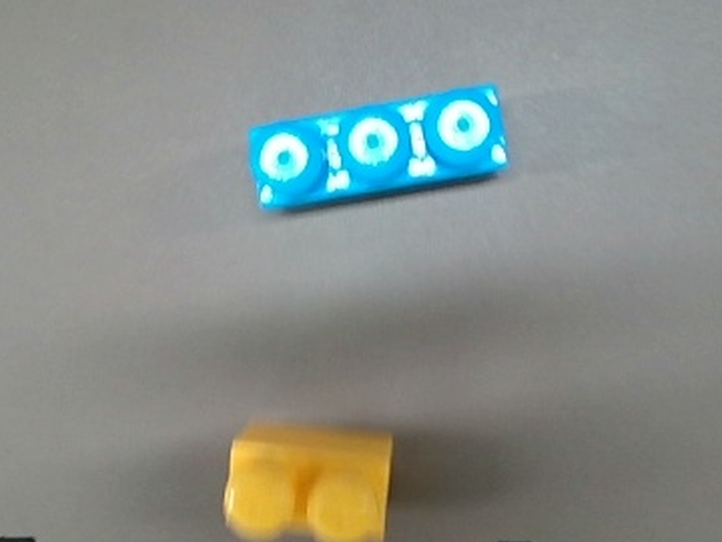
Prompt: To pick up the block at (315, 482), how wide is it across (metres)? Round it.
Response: 0.06 metres.

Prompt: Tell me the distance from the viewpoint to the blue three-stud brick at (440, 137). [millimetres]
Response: 276 millimetres.

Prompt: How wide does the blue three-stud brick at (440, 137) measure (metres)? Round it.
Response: 0.03 metres.

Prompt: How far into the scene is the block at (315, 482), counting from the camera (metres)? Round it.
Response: 0.29 metres.

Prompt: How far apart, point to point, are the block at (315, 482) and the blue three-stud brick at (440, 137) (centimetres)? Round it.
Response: 13 centimetres.

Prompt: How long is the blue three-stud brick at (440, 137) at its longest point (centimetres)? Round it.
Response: 9 centimetres.

